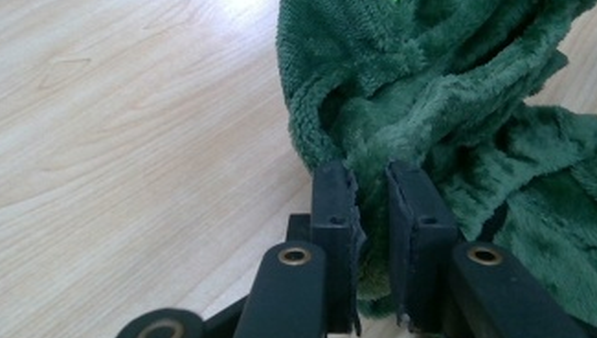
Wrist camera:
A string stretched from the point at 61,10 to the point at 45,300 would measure 18.8 cm.
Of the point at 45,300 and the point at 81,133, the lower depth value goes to the point at 45,300.
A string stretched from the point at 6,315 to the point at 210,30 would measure 18.1 cm.
